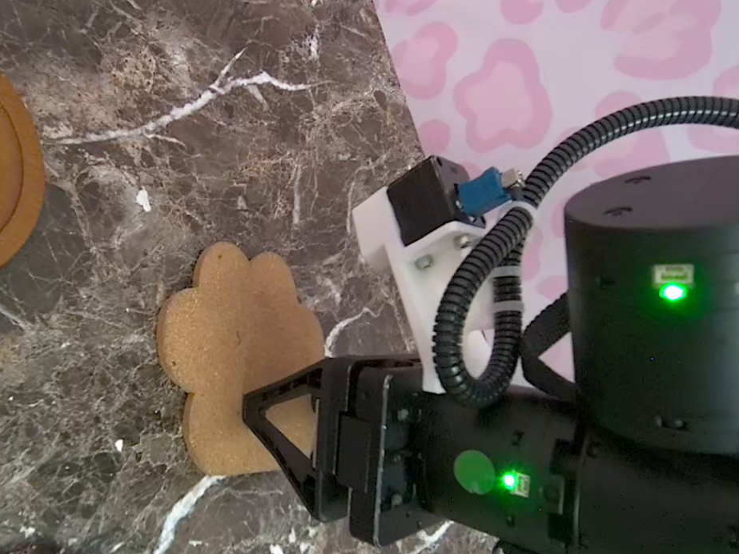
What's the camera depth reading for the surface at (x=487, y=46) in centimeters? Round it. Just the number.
54
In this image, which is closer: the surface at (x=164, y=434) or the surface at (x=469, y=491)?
surface at (x=469, y=491)
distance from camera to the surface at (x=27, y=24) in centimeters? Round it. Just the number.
24
